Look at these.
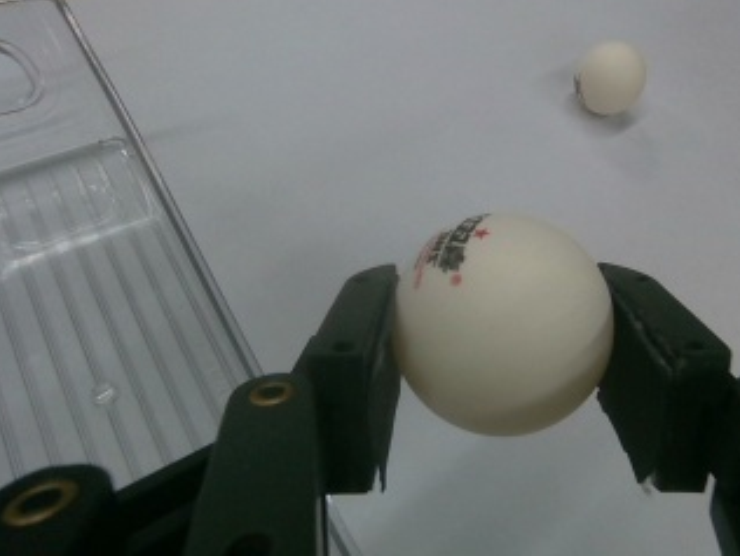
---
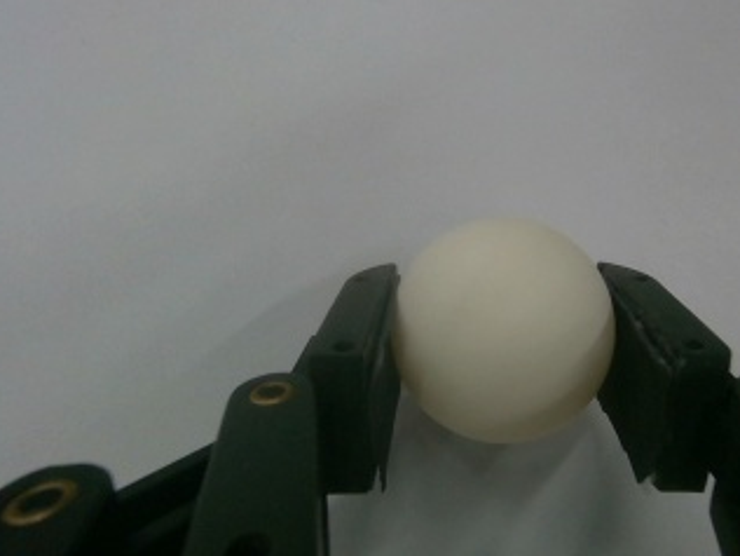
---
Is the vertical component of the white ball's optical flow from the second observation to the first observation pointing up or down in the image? up
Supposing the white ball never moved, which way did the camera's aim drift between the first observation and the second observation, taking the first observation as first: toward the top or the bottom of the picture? the top
